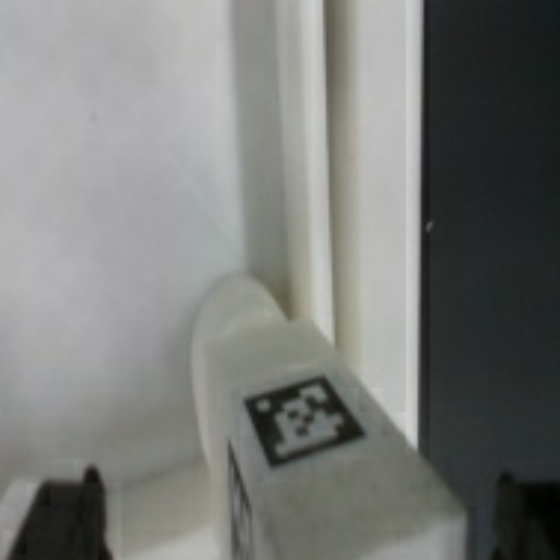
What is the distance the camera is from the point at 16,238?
13.7cm

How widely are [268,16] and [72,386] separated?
9.1 centimetres

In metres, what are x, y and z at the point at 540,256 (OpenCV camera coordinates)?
(0.106, -0.006, 0.195)

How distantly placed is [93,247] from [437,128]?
0.122 meters

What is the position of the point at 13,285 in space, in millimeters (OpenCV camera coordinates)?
(-80, 1, 139)

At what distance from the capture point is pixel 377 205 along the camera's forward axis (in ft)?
0.459

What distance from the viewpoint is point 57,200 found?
13.9cm

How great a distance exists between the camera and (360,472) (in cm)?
8.6

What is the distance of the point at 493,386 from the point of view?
19.7cm

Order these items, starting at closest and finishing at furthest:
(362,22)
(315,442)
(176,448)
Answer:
(315,442), (362,22), (176,448)

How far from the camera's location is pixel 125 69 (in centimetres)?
14.0

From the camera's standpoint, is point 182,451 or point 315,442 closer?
point 315,442

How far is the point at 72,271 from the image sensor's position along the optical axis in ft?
0.469

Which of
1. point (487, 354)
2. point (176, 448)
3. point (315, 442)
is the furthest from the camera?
point (487, 354)

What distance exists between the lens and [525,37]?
17.9cm

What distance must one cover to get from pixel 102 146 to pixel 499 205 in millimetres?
147

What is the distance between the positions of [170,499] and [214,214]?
5.3cm

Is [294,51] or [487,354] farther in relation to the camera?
[487,354]

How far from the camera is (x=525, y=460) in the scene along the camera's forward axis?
0.679 ft

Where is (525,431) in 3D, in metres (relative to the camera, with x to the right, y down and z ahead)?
(0.105, 0.036, 0.205)

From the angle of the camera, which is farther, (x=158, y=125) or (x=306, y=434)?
(x=158, y=125)

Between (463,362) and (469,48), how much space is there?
2.71 inches

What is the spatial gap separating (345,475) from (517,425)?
14.8 cm
